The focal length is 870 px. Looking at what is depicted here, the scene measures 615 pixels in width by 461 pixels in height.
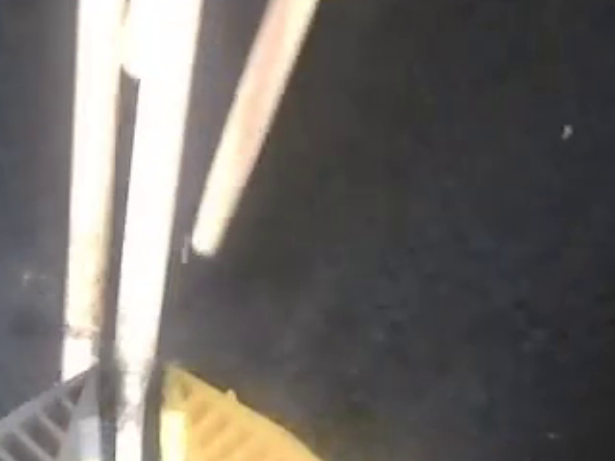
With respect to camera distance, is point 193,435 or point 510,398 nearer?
point 193,435

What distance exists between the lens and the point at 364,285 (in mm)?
141

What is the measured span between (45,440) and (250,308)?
43mm

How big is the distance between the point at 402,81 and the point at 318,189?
2.0 centimetres

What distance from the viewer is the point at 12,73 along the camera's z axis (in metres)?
0.122

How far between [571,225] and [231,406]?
0.197ft

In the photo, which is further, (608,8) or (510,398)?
(510,398)

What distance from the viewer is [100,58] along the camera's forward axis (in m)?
0.121

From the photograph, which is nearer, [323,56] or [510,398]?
[323,56]

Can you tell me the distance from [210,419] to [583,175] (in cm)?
6.7

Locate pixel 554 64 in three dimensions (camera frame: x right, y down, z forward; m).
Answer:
(0.035, -0.024, 0.131)

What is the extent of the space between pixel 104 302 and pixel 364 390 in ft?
0.150

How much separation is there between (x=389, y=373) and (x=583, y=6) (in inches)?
2.46

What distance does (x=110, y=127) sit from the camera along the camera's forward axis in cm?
12.5

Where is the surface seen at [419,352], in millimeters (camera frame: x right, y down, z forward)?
(18, 20, 146)

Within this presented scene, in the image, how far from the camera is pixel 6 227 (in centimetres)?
13.1

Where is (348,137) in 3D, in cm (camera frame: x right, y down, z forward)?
(0.6, -1.4, 13.2)

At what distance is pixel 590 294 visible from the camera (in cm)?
14.5

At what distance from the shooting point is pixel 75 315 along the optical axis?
5.38 inches

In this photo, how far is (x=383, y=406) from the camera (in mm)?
149

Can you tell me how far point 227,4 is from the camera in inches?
4.86
